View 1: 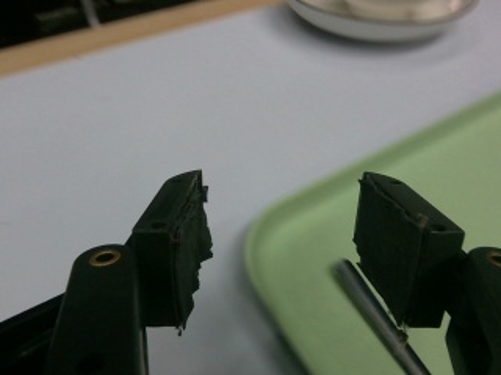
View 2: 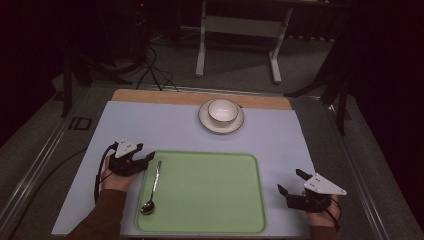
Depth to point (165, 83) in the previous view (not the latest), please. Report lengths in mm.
around 275 millimeters
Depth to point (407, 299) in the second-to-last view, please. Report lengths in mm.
around 78 millimeters
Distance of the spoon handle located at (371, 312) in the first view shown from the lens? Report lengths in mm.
around 148 millimeters
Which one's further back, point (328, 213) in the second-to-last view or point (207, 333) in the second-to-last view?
point (328, 213) in the second-to-last view
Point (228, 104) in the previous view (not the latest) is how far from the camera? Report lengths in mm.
around 255 millimeters
